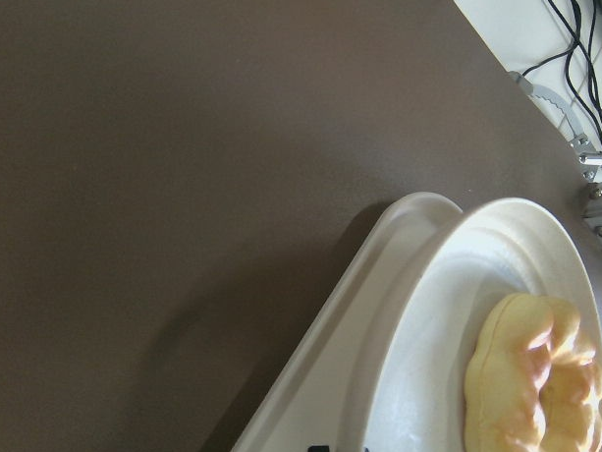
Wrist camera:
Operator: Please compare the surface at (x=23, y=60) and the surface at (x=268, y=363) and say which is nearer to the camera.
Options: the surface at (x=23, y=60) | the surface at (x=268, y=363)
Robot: the surface at (x=23, y=60)
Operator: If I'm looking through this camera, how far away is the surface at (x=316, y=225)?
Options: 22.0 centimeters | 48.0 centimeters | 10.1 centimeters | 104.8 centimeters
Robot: 22.0 centimeters
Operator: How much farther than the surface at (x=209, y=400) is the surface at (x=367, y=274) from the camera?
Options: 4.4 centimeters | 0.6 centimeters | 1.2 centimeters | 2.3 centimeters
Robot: 4.4 centimeters
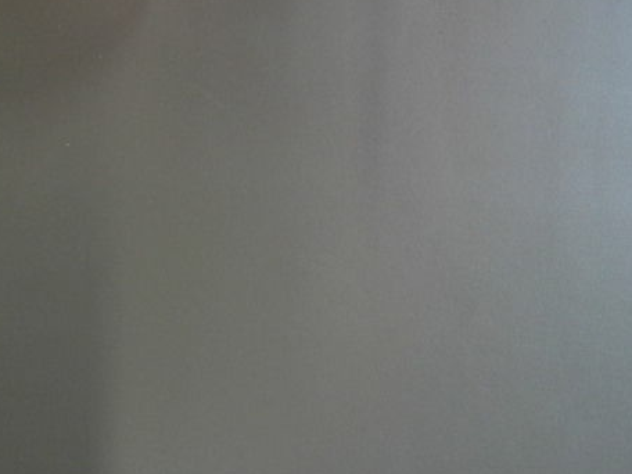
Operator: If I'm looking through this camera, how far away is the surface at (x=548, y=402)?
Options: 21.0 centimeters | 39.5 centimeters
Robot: 39.5 centimeters
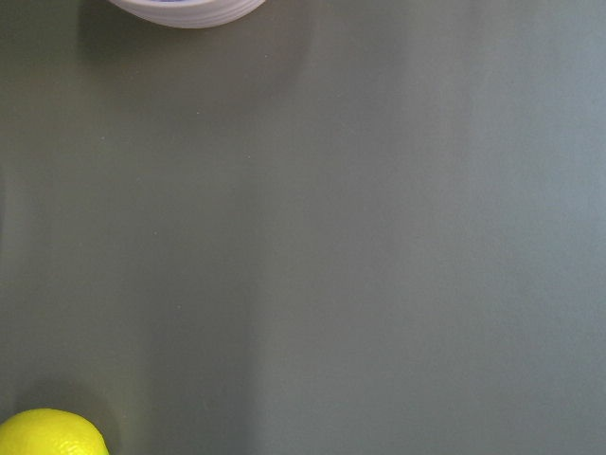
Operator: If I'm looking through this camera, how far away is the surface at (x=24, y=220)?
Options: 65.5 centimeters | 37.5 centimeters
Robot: 37.5 centimeters
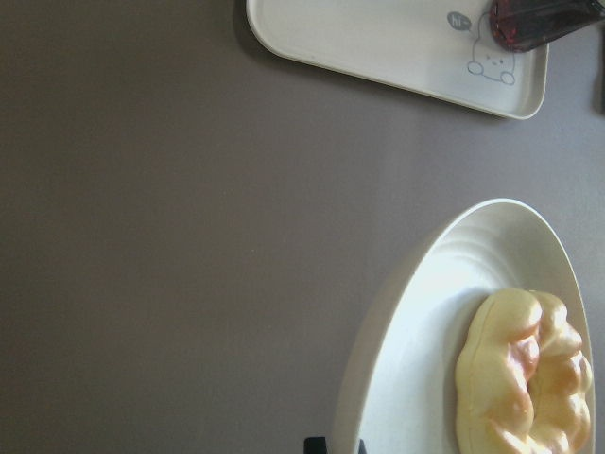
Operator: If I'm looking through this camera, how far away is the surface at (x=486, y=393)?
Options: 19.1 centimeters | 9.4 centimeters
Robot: 19.1 centimeters
